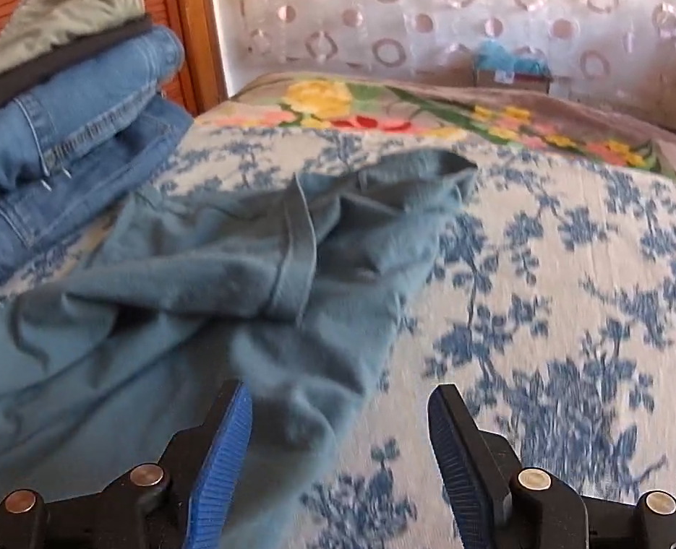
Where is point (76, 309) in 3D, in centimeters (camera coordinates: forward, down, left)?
(17.7, 1.6, 11.8)

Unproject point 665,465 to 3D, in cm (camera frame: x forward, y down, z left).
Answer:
(13.1, 7.7, -13.2)

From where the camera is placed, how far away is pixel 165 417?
160 millimetres

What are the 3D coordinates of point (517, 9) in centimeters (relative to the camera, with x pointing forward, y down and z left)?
(152.9, -111.8, -75.4)

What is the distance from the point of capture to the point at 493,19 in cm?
159.6

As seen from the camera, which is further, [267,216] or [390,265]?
[267,216]

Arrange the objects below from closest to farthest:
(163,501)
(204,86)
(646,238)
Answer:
(163,501) → (646,238) → (204,86)

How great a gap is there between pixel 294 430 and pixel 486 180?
0.746ft

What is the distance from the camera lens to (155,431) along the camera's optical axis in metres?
0.156

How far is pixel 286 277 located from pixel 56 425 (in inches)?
4.80

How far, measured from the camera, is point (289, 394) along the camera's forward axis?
0.154 meters

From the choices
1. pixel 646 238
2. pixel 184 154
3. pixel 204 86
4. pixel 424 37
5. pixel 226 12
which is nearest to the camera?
pixel 646 238

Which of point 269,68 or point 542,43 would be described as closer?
point 542,43

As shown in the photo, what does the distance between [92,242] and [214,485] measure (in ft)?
0.853

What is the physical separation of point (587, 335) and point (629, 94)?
6.308 ft

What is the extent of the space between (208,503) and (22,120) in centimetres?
27.4

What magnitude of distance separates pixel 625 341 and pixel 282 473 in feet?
0.547

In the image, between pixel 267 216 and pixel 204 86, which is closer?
pixel 267 216

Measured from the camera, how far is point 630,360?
6.80 inches

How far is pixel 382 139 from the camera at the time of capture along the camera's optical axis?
1.164 feet

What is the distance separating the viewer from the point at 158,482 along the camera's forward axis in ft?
0.236

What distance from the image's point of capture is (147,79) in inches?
11.98

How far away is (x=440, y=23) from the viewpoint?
1.682 metres
